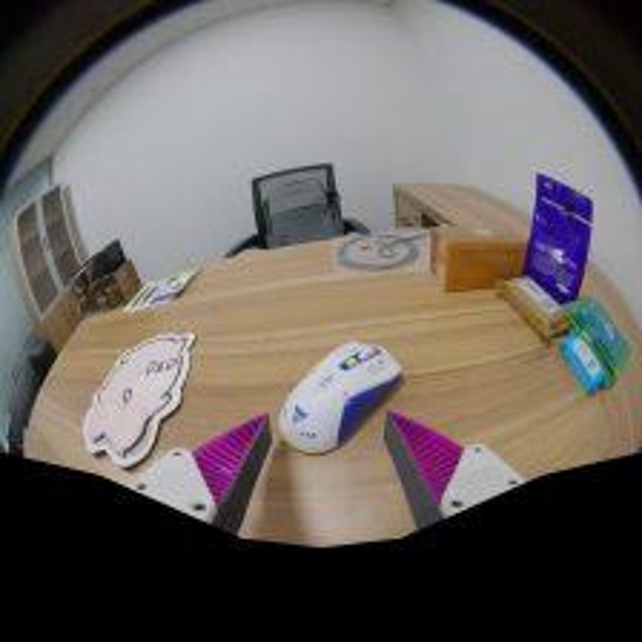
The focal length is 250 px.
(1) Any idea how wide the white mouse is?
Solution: Around 6.1 cm across.
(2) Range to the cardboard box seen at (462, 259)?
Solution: The cardboard box seen at (462, 259) sits about 32.0 cm away.
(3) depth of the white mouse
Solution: About 20.1 cm.
